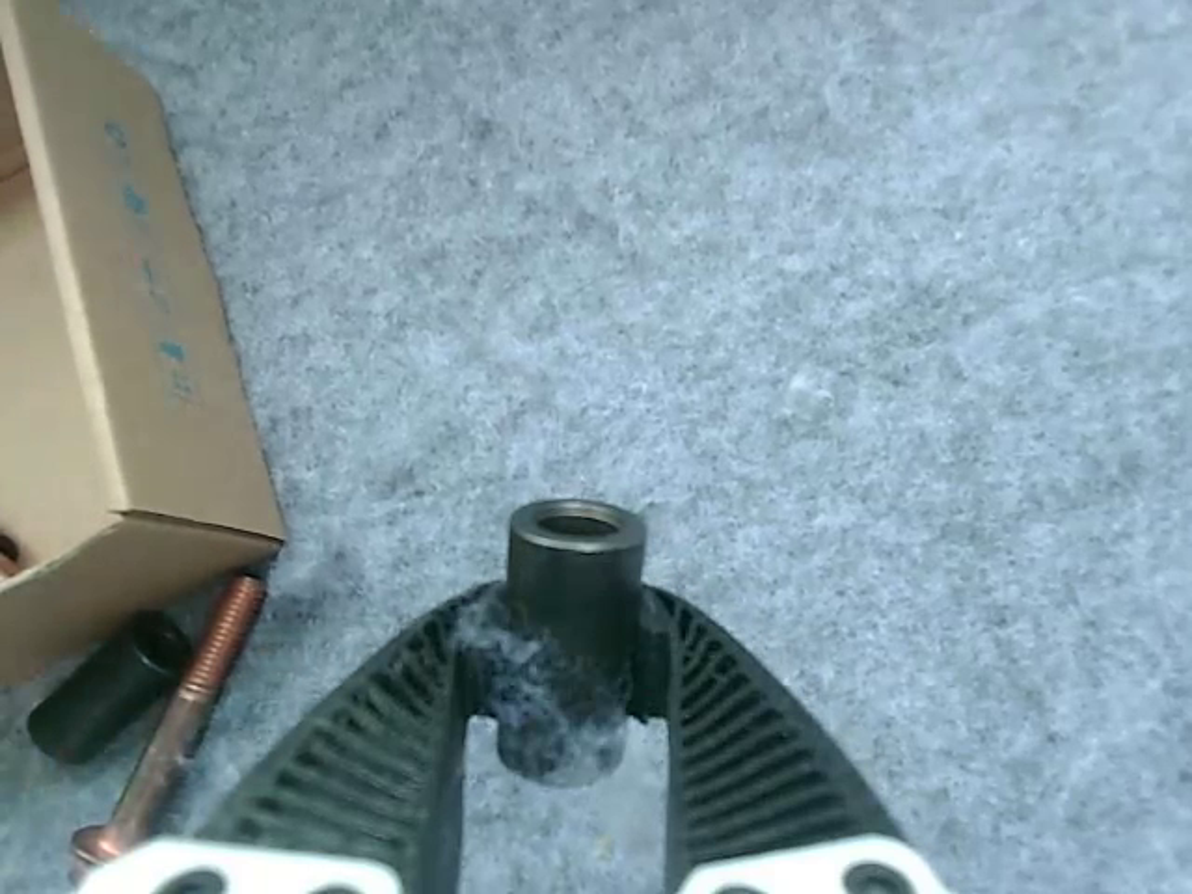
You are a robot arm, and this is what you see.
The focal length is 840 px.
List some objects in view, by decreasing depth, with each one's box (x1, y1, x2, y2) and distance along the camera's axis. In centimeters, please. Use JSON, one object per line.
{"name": "copper bolt", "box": [73, 576, 266, 881], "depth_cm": 19.5}
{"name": "brown cardboard box", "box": [0, 0, 283, 684], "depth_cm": 16.5}

